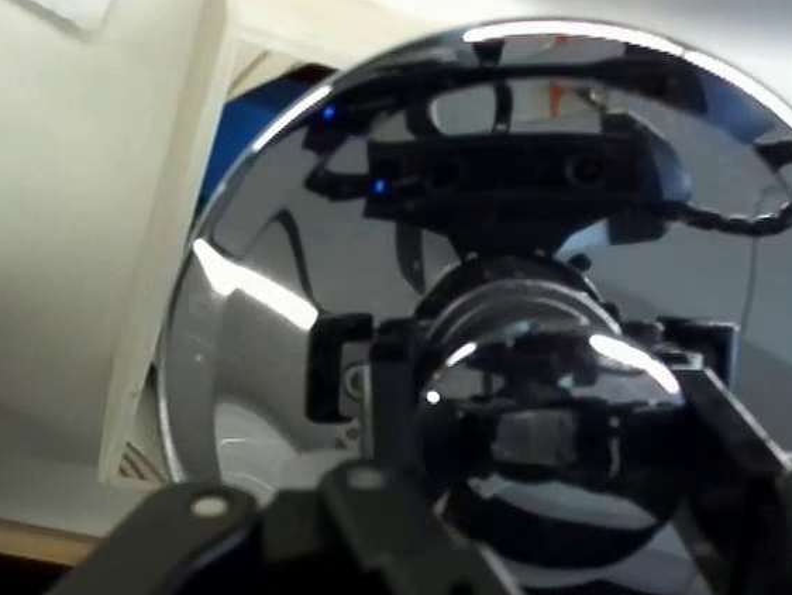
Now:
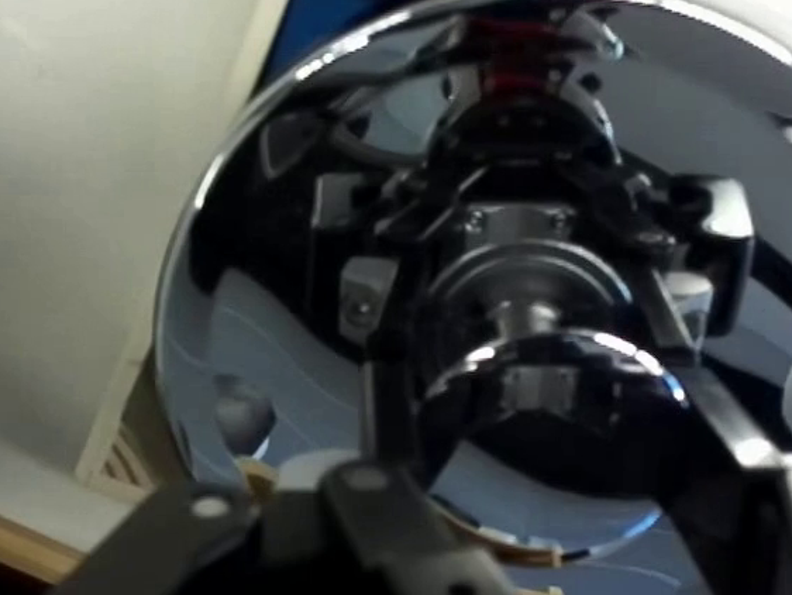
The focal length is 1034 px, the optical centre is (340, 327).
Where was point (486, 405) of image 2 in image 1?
moved
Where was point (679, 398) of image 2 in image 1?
moved
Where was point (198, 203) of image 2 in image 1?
[171, 301]
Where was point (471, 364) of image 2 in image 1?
moved
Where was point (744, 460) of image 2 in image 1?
moved
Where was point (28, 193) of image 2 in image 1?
[28, 287]
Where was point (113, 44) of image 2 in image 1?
[71, 167]
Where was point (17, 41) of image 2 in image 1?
out of view
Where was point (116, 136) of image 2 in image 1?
[87, 232]
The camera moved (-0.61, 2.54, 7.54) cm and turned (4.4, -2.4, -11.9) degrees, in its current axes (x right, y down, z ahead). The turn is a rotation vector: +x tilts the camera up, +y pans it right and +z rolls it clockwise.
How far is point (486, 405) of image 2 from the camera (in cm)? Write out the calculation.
In image 1: it moved, so can't triangulate
Depth ≈ 16.1 cm
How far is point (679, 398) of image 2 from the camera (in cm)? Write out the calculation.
In image 1: it moved, so can't triangulate
Depth ≈ 15.9 cm
